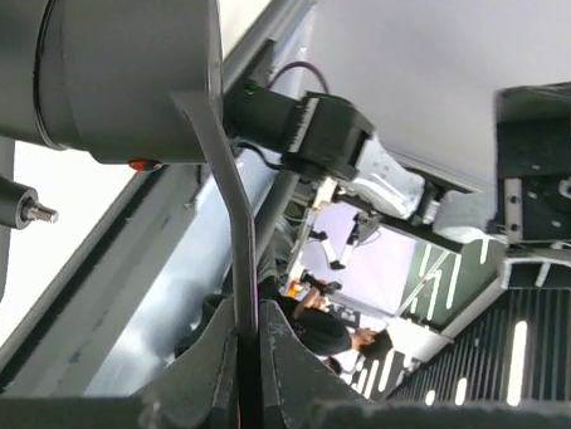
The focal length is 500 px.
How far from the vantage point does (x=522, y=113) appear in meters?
0.341

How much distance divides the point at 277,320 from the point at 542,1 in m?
0.684

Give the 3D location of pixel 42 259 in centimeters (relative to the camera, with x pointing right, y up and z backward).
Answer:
(-15.1, -2.8, -29.5)

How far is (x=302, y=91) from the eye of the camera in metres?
0.888

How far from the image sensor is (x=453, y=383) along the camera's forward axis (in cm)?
391.2

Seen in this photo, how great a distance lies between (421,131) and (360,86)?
124mm

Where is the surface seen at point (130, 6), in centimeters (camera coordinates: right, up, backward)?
(-3.4, 4.6, -11.0)

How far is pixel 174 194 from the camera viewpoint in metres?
0.480

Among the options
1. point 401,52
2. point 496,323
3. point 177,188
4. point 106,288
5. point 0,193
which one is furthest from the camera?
point 496,323

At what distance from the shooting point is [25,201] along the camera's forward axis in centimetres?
14.9

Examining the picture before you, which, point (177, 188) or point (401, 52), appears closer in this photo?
point (177, 188)

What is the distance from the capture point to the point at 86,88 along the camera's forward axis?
0.111m

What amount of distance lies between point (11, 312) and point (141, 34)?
24.0cm

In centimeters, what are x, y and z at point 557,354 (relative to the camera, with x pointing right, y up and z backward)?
(178.0, -91.5, -324.7)

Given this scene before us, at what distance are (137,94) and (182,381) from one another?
0.065m

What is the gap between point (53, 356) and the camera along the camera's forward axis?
35.3 centimetres

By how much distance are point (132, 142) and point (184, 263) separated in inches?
20.23

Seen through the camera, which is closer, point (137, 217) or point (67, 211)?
point (67, 211)

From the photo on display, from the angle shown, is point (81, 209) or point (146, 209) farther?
point (146, 209)

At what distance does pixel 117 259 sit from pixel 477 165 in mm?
616

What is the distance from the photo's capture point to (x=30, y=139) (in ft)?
0.400

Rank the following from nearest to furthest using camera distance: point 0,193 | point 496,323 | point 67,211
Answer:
point 0,193 < point 67,211 < point 496,323

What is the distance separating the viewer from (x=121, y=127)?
0.381 feet
